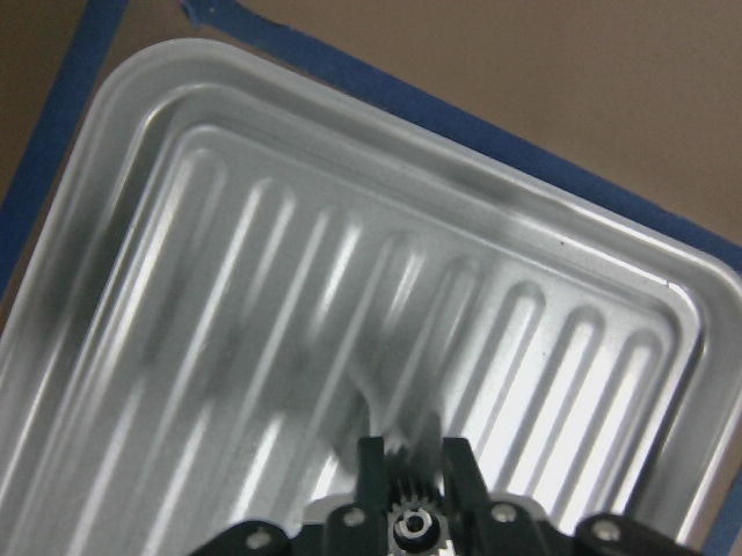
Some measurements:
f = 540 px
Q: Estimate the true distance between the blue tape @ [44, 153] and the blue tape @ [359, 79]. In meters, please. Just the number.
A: 0.091
